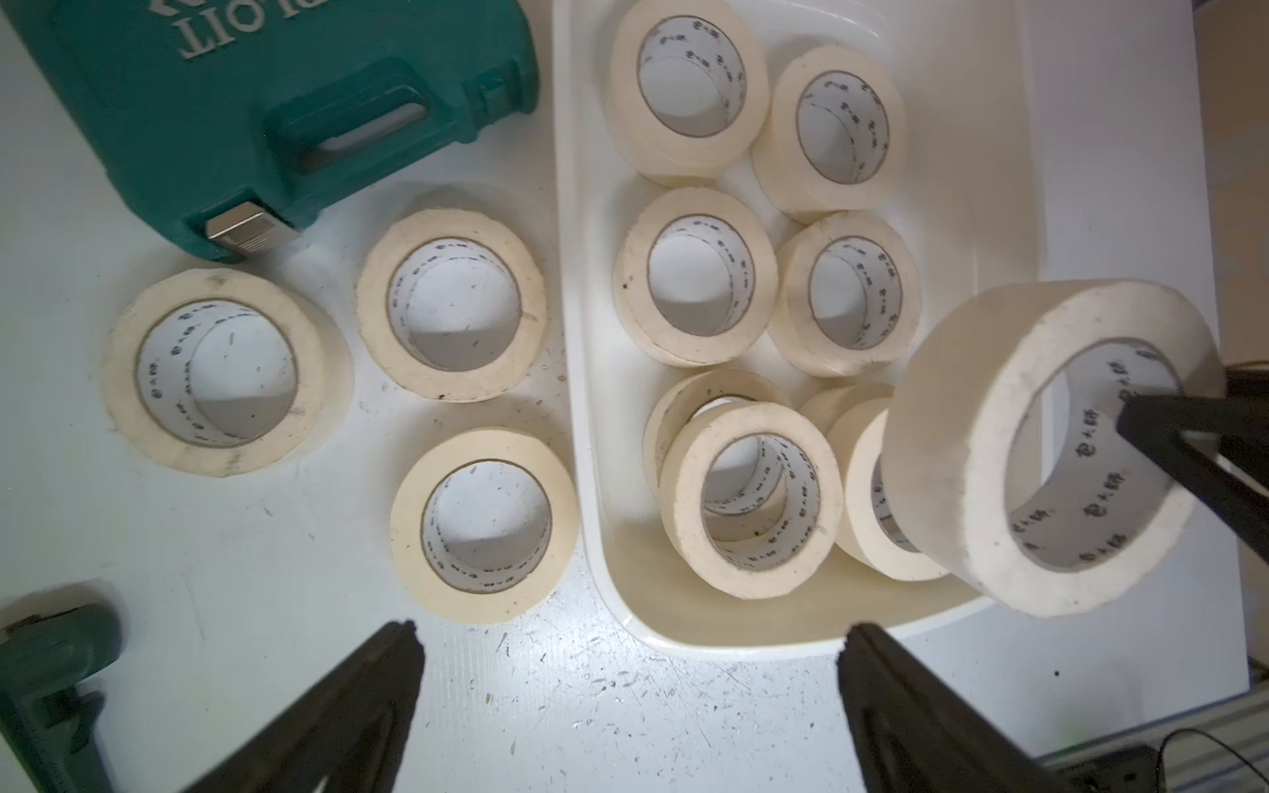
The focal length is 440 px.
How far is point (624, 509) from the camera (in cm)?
33.2
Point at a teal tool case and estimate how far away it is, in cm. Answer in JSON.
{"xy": [275, 82], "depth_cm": 24.6}
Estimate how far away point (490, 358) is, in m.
0.317
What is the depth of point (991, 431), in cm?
14.6
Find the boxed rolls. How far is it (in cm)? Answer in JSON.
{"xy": [630, 275], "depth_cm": 29.7}
